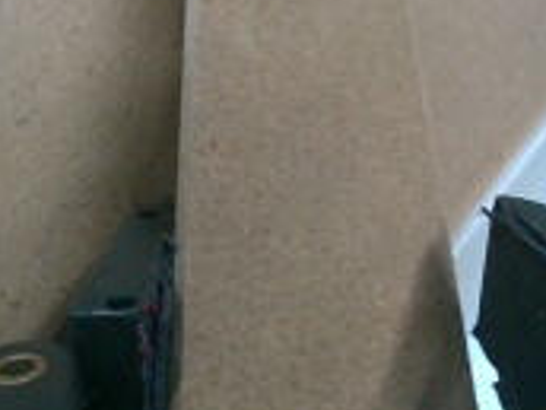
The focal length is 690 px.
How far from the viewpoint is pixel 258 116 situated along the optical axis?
0.090 meters

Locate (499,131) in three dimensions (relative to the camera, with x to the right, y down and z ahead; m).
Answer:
(0.063, -0.020, 0.191)

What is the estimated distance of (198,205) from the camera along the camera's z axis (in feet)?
0.281

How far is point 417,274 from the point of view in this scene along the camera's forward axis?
0.090m

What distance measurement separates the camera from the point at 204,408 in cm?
7.8

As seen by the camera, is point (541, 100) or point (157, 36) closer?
point (157, 36)

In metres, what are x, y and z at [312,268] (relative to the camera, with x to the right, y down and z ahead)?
(0.005, 0.008, 0.087)

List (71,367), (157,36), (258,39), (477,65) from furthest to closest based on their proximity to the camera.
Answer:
(477,65) → (157,36) → (258,39) → (71,367)

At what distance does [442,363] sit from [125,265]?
42 millimetres

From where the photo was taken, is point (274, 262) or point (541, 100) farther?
point (541, 100)

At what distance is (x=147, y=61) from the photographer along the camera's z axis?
125 mm

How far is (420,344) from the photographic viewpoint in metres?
0.087

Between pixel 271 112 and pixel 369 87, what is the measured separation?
0.050ft

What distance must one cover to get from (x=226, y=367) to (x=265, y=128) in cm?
3.1

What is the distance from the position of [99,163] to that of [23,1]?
2.8 cm

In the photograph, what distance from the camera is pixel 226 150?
0.088m

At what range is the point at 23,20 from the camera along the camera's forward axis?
4.38 inches

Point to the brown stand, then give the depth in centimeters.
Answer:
[309, 243], 8.8 centimeters
